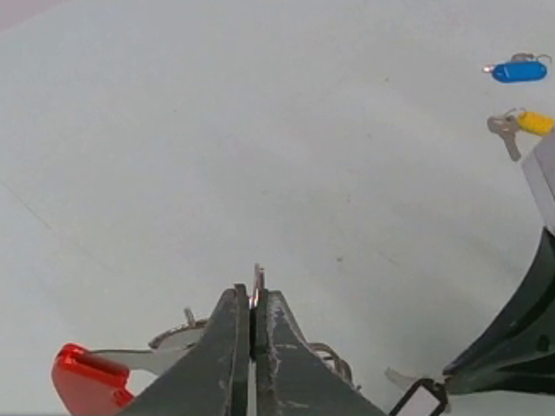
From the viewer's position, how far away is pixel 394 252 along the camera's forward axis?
1.592 feet

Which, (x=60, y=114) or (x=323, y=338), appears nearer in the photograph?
(x=323, y=338)

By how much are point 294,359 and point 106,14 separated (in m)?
0.673

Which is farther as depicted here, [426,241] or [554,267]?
[426,241]

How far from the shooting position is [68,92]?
62.6cm

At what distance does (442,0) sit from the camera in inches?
27.51

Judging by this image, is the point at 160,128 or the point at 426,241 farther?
the point at 160,128

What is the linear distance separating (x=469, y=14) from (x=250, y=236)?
1.168 feet

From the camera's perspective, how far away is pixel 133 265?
1.607 ft

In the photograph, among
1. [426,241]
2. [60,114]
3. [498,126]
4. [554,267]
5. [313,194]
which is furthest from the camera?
[60,114]

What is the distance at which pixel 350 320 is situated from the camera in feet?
1.472

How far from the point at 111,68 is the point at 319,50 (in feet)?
0.671

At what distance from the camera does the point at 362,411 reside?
0.266ft

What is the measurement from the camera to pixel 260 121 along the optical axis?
1.928ft

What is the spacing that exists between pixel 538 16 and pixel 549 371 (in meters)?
0.448

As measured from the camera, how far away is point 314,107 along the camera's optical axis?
0.597 meters

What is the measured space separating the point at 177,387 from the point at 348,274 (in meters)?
0.390

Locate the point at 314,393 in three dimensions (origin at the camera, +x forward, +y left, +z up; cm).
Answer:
(8.9, -0.5, -2.5)

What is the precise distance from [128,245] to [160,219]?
0.108 feet

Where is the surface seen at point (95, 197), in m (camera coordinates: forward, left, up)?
(0.536, 0.148, 0.008)

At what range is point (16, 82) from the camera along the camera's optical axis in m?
0.639

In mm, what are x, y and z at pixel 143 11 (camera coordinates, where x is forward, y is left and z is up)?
(709, 144, 210)

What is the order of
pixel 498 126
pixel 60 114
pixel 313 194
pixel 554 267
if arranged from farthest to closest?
1. pixel 60 114
2. pixel 498 126
3. pixel 313 194
4. pixel 554 267
